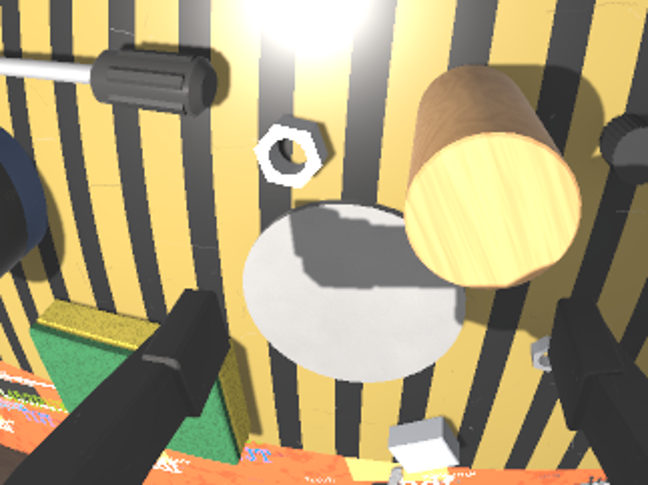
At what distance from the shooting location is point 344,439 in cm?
24.0

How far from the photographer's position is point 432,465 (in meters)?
0.22

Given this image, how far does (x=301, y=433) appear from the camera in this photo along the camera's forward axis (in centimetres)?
24.3

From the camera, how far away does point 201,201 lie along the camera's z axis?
18.1cm

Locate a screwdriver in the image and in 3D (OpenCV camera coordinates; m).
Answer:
(123, 77), at (-0.064, -0.048, 0.141)

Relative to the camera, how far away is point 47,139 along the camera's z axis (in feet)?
0.60

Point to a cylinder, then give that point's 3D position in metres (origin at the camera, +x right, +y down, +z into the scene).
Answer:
[486,183], at (0.030, -0.011, 0.087)

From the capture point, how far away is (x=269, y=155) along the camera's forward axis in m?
0.15

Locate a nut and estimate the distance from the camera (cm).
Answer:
(283, 165), 16.1 cm

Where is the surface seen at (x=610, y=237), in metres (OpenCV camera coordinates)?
(0.100, 0.000, 0.155)

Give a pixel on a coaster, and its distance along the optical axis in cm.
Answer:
(350, 293), 18.4 cm

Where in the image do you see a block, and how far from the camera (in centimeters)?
(424, 445), 21.0 centimeters

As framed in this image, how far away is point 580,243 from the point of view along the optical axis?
15.8 cm

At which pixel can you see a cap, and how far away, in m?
(632, 149), 0.123 m

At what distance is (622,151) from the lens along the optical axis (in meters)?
0.12
